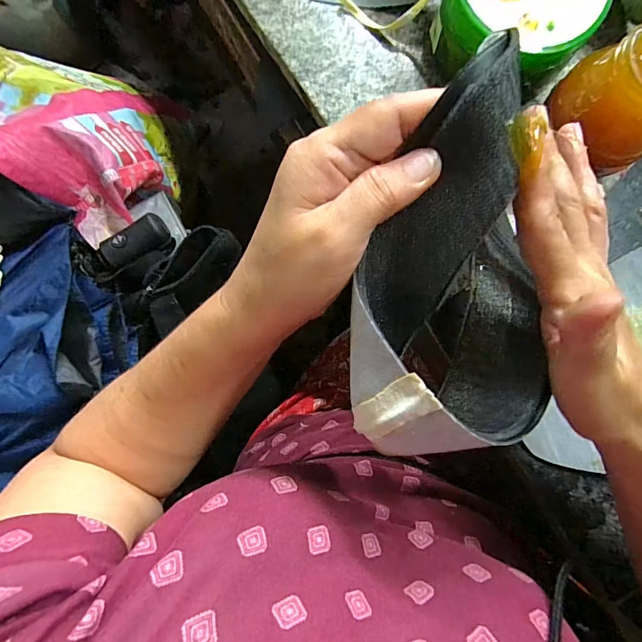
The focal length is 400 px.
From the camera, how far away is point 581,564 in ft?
0.97

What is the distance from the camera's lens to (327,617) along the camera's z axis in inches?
7.06

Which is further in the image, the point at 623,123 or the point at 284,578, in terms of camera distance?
the point at 623,123

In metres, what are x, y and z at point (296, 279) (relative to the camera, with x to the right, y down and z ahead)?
(-0.010, -0.018, 0.174)

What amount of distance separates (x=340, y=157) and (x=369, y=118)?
18mm

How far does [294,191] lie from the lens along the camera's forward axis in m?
0.17

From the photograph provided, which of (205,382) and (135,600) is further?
(205,382)

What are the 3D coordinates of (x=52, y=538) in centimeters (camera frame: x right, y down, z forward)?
(-12.3, 10.0, 18.5)

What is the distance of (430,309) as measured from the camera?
0.636 ft

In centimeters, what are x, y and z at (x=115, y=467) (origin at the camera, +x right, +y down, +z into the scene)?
(-13.0, 9.3, 25.5)

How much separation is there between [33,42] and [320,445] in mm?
630

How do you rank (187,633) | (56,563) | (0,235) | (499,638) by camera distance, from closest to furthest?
1. (187,633)
2. (56,563)
3. (499,638)
4. (0,235)

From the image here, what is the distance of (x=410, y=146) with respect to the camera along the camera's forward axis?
0.17m

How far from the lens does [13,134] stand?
1.130 feet

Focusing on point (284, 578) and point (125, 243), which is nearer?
point (284, 578)

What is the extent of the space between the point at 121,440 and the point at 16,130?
0.962 ft

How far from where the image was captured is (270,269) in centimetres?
17.7

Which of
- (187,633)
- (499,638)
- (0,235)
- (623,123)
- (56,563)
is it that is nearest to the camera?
(187,633)

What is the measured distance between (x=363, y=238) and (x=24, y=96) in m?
0.41

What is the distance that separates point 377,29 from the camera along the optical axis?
0.31 m

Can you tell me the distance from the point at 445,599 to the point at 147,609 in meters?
0.15

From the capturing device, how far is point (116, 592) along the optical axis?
0.16 meters

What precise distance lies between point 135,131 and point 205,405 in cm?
31.9
